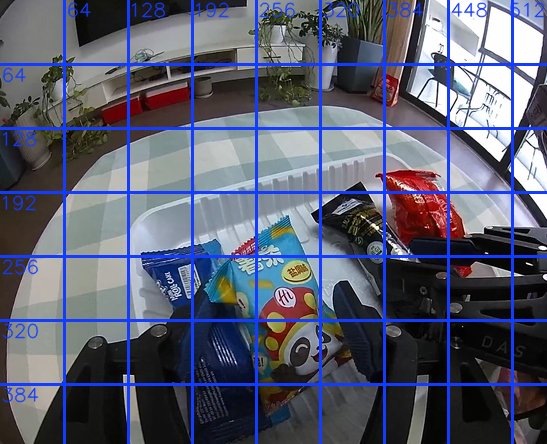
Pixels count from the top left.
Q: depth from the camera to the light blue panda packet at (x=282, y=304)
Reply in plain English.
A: About 0.108 m from the camera.
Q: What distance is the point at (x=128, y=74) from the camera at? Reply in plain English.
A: 1.252 m from the camera.
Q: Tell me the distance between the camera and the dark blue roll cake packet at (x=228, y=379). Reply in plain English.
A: 0.095 m or so.
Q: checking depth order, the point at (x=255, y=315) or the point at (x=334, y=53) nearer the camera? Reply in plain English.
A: Closer: the point at (x=255, y=315)
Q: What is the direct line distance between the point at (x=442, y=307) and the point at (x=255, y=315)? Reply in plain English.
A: I'd say 0.087 m.
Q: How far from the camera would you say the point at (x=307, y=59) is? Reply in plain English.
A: 1.506 m from the camera.
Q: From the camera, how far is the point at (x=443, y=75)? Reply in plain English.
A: 1.541 m.
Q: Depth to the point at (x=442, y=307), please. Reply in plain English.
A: It's roughly 0.077 m from the lens.
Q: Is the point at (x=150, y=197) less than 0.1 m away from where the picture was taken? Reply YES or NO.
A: NO
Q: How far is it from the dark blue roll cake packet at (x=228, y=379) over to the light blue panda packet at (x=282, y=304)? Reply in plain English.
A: Just about 0.049 m.
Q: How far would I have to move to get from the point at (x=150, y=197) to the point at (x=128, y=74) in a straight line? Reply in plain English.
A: My estimate is 1.826 m.
